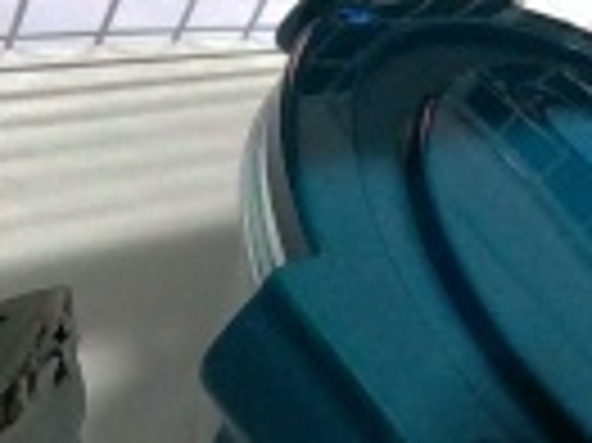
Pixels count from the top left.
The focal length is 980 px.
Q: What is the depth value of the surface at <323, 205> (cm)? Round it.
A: 10 centimetres
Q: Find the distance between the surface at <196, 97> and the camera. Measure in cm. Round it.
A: 25 centimetres
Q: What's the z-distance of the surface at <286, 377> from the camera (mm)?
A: 91 millimetres
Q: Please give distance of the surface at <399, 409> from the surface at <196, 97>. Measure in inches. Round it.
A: 6 inches
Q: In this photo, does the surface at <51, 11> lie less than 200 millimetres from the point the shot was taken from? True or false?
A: false
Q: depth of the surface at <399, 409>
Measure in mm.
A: 98 millimetres
